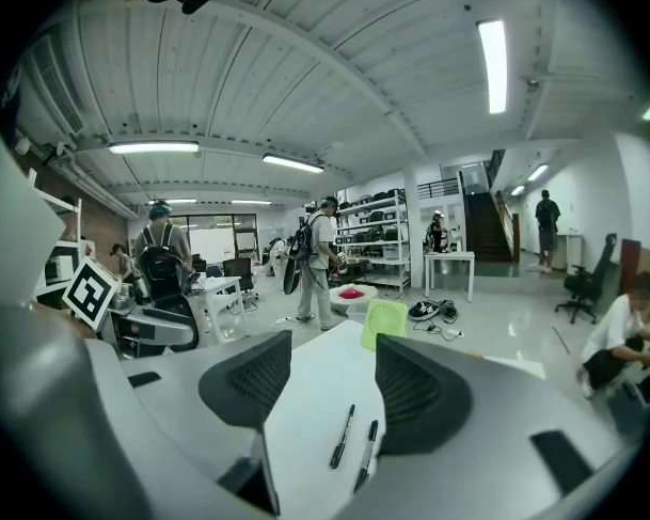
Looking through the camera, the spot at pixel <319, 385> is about 0.35 m away.
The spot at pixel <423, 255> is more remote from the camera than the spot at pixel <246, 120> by 1.41 m.
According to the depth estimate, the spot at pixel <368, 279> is 3.43 m from the camera.
